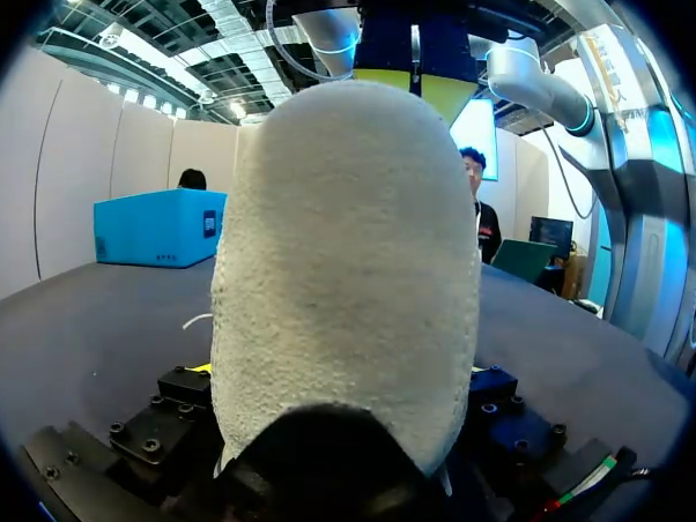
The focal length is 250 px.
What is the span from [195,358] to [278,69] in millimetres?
5325

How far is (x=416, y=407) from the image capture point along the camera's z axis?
0.151 ft

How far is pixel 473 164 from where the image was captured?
1.145 m

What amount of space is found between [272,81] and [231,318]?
5427 millimetres

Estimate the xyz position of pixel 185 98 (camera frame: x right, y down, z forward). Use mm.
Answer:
(-3467, -3556, 3530)

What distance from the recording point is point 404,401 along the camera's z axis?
0.151 ft

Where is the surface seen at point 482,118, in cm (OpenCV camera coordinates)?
(102.0, -106.9, 140.1)

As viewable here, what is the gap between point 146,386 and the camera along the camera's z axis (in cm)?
9.6

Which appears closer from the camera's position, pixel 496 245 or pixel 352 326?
pixel 352 326

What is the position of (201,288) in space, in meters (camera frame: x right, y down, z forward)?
(-0.191, 0.035, 0.279)

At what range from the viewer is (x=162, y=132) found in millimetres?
1605

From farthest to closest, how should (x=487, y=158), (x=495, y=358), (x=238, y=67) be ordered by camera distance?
(x=238, y=67)
(x=487, y=158)
(x=495, y=358)

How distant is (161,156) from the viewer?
169.3cm

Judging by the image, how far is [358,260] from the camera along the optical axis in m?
0.049

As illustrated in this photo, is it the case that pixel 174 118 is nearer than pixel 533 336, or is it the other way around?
pixel 533 336

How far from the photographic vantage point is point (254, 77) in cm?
380.7

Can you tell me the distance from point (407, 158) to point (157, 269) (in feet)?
1.514

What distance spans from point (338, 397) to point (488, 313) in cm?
26.5

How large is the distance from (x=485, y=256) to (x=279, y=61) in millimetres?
5120

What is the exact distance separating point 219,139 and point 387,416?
2963 millimetres

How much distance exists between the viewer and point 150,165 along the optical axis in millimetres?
1581

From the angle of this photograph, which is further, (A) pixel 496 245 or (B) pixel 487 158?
(B) pixel 487 158

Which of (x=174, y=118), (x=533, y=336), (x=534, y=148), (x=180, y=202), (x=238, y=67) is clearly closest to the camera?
(x=533, y=336)
